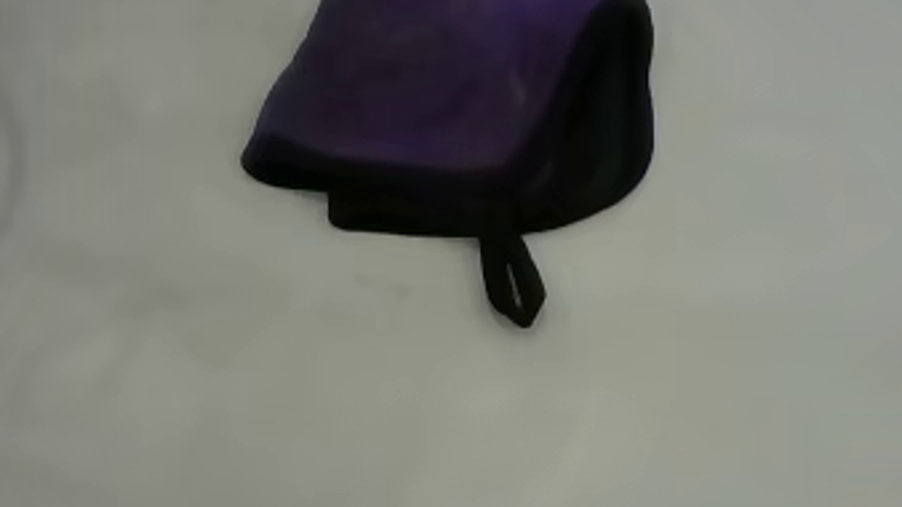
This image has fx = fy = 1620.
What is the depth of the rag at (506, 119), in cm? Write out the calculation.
Actual size ≈ 13.6 cm
Opposite edges: (315, 14), (630, 188)
Size in pixels = √((630 − 315)² + (188 − 14)²) = 360 px
Distance = focal length × actual size ÷ size in pixels = 1620 × 13.6 ÷ 360 = 61.2 cm
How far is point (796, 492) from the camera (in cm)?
51.3
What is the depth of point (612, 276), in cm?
55.5
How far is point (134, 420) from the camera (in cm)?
52.7
